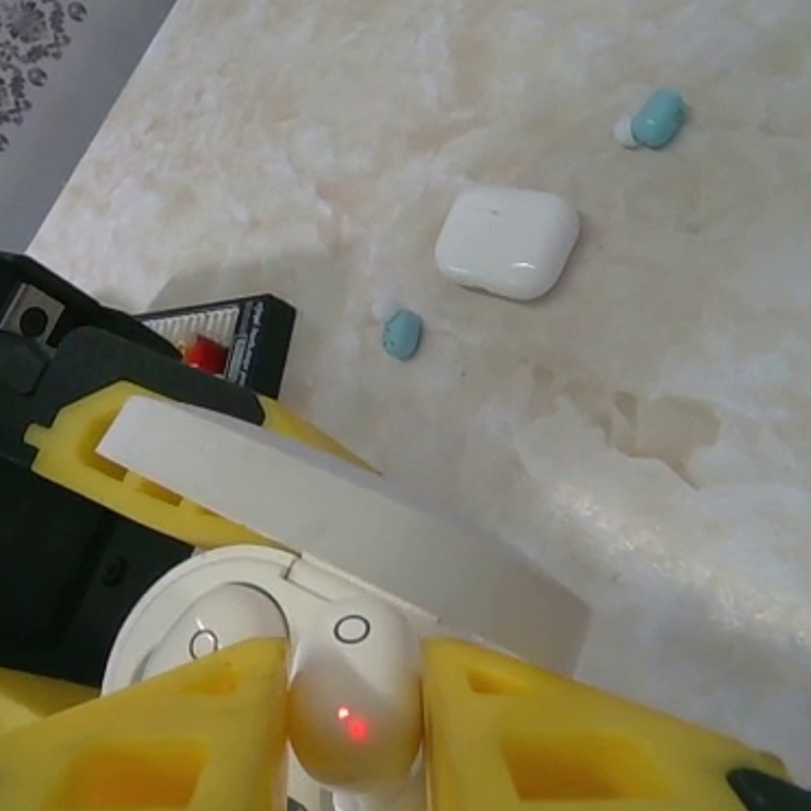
camera-relative depth of the white charging case @ x=507, y=240 versus the white earbud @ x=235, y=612: farther or closer? Return JSON.
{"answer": "farther"}
Relative to the white earbud, is the white charging case @ x=507, y=240 on the left or the right in the image? Return JSON.
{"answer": "right"}
